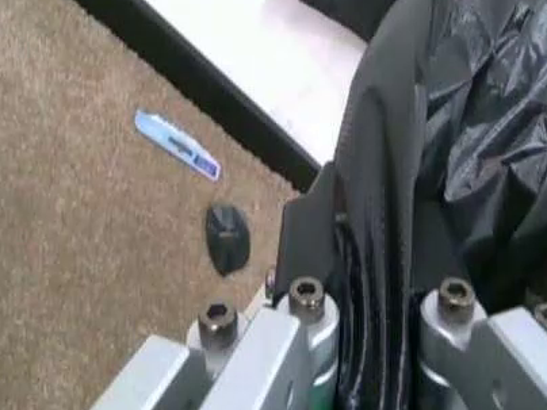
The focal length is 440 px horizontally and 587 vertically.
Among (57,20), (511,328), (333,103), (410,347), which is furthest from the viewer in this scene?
(333,103)

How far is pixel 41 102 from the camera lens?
1.355 ft

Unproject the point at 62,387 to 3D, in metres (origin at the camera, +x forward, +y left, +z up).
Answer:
(0.370, 0.167, -0.109)

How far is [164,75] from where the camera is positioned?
1.673 feet

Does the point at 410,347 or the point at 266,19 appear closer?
the point at 410,347

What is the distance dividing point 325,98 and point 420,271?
437 mm

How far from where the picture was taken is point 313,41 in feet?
1.529

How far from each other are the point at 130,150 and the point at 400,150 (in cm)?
40.2

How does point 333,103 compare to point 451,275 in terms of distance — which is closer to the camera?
point 451,275

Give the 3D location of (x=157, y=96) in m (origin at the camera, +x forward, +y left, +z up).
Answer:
(0.500, 0.127, 0.090)

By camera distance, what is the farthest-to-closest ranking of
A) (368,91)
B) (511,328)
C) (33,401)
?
(33,401) > (368,91) > (511,328)

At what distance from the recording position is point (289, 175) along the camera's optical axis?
0.608 metres

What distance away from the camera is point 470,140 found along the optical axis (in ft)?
0.423

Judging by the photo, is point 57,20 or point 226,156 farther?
point 226,156

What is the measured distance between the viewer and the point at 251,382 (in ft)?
0.227

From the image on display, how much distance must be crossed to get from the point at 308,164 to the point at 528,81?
1.530 feet

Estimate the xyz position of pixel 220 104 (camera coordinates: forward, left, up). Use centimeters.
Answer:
(53.3, 6.2, 9.0)

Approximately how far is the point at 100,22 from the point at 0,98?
12.1 centimetres

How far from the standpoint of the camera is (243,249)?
0.532 m

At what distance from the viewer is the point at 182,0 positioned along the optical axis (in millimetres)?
452

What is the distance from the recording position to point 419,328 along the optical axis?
8.8cm

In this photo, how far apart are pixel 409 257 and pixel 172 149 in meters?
0.432
